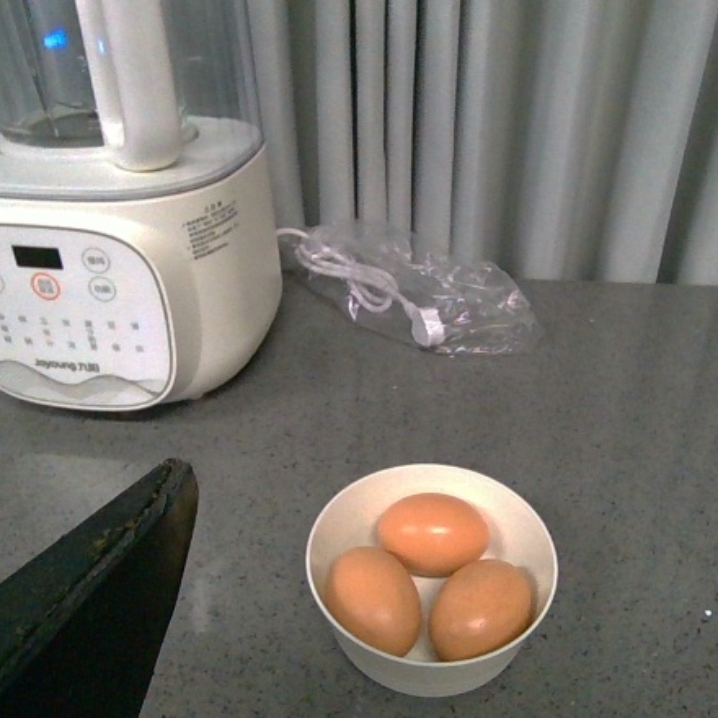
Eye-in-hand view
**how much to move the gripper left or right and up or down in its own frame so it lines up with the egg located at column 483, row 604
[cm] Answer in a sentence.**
The sideways and vertical offset from the gripper's axis to the egg located at column 483, row 604 is 3.0 centimeters right and 17.5 centimeters down.

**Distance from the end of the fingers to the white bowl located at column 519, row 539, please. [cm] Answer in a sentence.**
Measured from the fingertips, the white bowl is 25.2 centimeters away.

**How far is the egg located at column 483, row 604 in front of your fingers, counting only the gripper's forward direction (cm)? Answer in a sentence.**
The along-axis distance from the fingertips to the egg located at column 483, row 604 works out to 11.1 centimeters.

